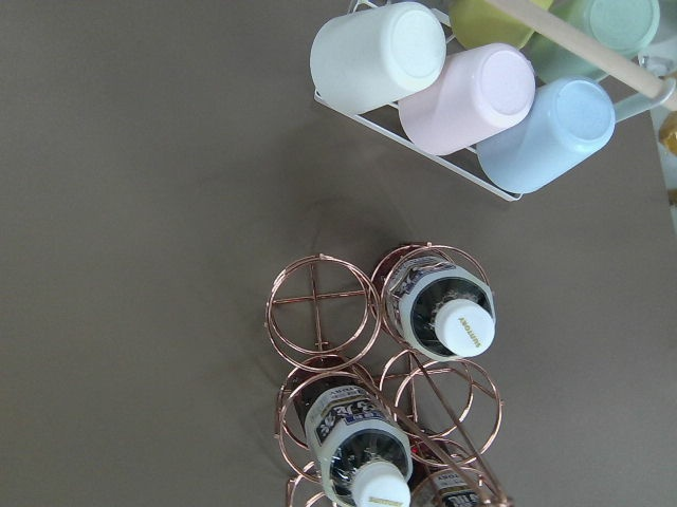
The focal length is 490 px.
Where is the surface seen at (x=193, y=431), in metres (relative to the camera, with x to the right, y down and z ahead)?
(-0.141, 0.169, 0.475)

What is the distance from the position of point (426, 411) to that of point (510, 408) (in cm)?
8.8

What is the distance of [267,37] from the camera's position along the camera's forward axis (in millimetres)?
477

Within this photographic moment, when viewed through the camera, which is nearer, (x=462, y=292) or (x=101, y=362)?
(x=462, y=292)

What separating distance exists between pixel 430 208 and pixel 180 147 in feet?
0.822

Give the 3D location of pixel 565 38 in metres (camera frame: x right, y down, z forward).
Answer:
(0.145, -0.140, 0.315)

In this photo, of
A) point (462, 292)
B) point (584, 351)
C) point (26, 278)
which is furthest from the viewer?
point (584, 351)

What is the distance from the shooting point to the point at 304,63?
1.579 feet

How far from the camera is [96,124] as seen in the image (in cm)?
46.4

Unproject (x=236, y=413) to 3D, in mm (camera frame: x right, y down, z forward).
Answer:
(-100, 153, 479)

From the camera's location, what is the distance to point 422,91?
365 mm

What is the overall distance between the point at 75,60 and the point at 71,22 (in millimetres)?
36

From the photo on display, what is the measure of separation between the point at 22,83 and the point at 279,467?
43.9 centimetres

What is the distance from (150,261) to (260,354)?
13.8 cm

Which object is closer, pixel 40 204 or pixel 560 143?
pixel 560 143

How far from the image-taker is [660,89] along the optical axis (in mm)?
316

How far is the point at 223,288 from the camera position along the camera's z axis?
0.477 metres

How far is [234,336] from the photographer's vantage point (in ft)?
1.568

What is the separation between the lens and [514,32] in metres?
0.378

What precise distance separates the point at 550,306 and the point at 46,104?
531mm

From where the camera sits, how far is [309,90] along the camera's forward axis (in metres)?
0.482

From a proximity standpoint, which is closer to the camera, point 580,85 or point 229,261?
point 580,85

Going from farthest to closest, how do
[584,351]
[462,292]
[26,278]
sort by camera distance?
[584,351] → [26,278] → [462,292]
